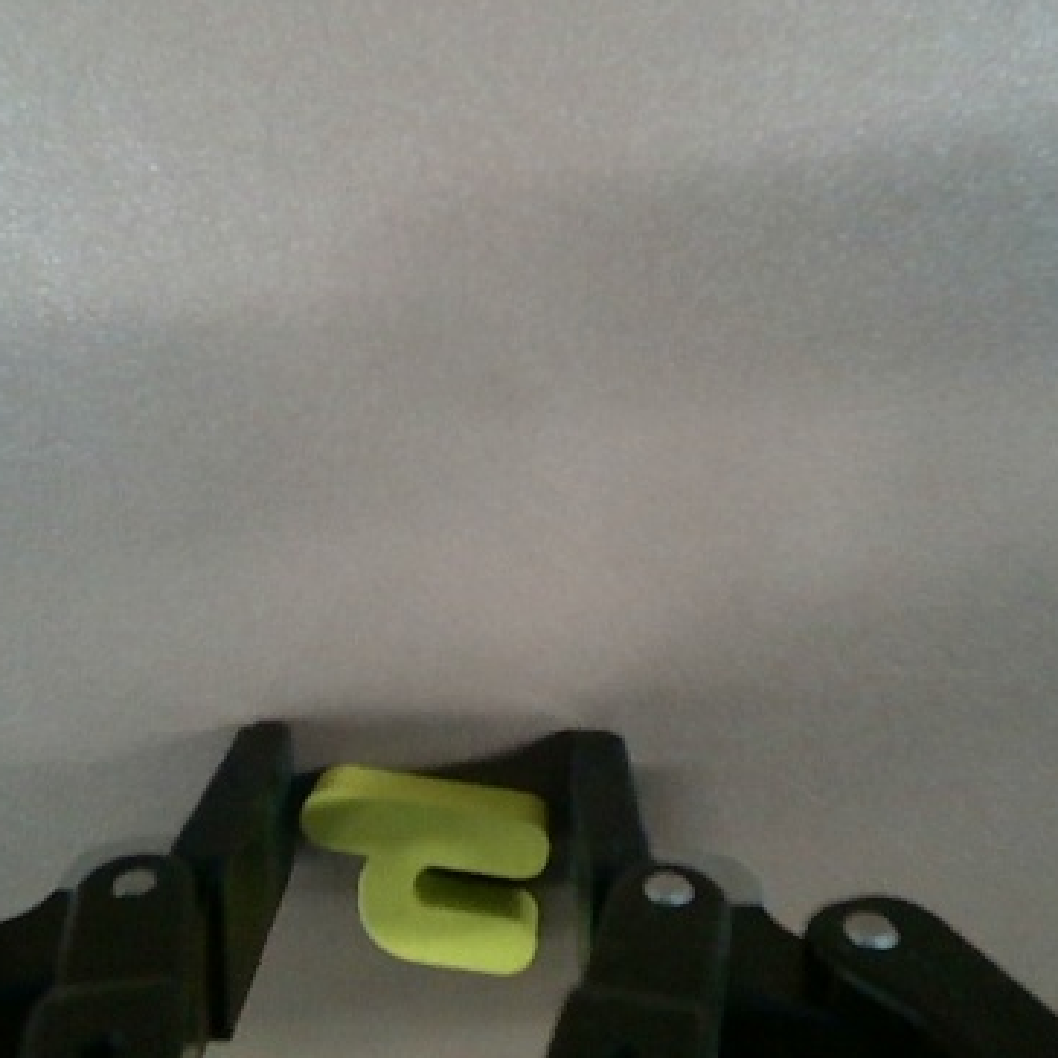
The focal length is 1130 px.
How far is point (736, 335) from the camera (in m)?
0.14
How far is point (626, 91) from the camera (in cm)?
14.1
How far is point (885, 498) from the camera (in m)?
0.15
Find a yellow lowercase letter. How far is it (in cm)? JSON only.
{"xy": [425, 858], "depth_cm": 15.0}
